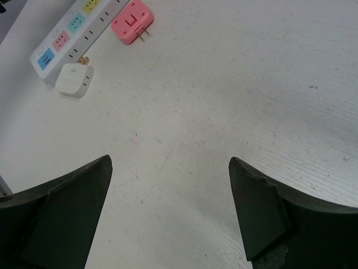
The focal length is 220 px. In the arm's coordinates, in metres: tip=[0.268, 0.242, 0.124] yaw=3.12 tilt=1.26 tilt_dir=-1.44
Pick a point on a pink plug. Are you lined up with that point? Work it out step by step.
Pink plug: pixel (132, 21)
Where the gripper would land if it went straight down: (213, 182)
Offset right in the image ~ -0.111 m
Offset up in the image ~ 0.252 m
Image right, in the arm's axes = (cos(yaw), sin(yaw)) = (cos(3.12), sin(3.12)) = (-1.000, 0.022)
Image up, in the arm's axes = (-sin(yaw), cos(yaw)) = (-0.022, -1.000)
Move = offset right * image right + offset up * image up = -0.111 * (-1.000, 0.022) + 0.252 * (-0.022, -1.000) = (0.105, -0.254) m
Goal = tip + move = (0.268, 0.242) + (0.105, -0.254) = (0.373, -0.012) m
Distance to move = sqrt(0.105**2 + (-0.254)**2) = 0.275 m
Lined up (within 0.02 m)? 0.275 >= 0.02, so no
